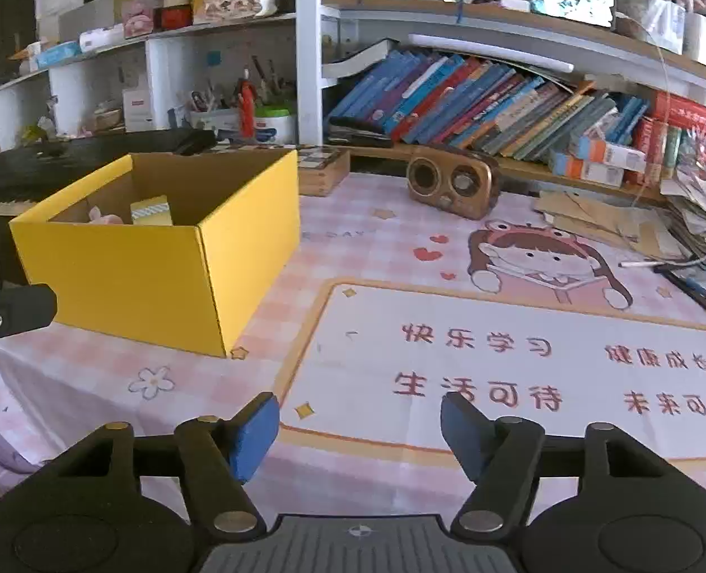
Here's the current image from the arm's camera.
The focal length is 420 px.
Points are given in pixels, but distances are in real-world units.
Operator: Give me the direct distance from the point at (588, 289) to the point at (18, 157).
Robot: They're about 135.9 cm apart.
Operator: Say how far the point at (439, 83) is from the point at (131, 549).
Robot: About 81.2 cm, straight-line.
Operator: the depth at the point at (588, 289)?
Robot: The depth is 43.1 cm.
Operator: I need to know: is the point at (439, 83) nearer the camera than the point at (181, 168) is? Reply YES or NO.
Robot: NO
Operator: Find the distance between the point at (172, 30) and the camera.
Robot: 72.5 cm from the camera.
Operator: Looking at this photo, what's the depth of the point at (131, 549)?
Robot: It's roughly 4.5 cm from the lens.
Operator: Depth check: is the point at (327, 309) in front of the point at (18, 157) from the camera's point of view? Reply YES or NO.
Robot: YES
